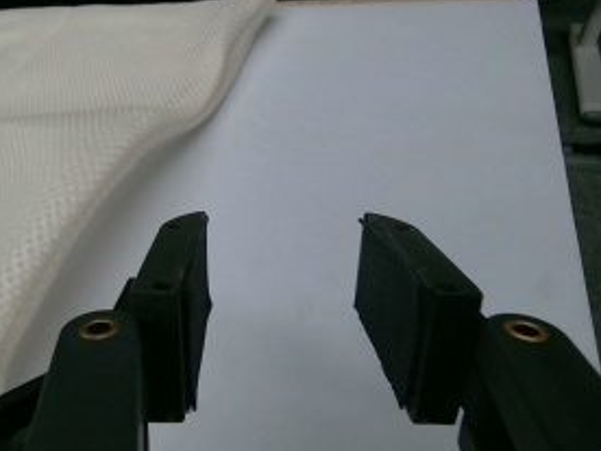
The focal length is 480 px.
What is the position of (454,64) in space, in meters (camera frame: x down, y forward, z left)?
(-0.099, 0.306, -0.093)

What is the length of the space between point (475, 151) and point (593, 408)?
207 millimetres

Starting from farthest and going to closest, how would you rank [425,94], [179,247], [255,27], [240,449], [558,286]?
1. [255,27]
2. [425,94]
3. [558,286]
4. [240,449]
5. [179,247]

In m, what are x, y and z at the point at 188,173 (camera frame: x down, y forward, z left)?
(-0.029, 0.254, 0.062)

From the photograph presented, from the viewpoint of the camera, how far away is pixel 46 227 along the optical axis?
19.4 centimetres

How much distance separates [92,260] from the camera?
0.216m

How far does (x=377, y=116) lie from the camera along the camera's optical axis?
0.276m

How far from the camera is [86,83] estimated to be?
0.323 metres

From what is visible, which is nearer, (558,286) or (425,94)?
(558,286)

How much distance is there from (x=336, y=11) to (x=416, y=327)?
0.333 metres

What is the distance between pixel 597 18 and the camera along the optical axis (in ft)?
4.780

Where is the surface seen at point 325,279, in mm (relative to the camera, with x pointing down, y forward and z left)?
(23, 203, -10)

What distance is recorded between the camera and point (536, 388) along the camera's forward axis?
6.3 cm

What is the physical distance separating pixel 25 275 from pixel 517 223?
0.211 meters

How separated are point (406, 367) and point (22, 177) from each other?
214 millimetres

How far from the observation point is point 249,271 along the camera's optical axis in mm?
208

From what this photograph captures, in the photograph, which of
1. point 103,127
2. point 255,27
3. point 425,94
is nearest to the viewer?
point 103,127

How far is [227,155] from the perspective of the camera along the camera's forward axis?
0.261m

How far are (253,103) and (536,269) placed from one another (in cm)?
17.9

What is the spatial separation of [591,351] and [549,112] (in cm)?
14.3

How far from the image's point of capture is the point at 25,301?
7.08 inches

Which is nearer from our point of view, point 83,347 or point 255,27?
point 83,347

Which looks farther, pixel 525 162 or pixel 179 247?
pixel 525 162
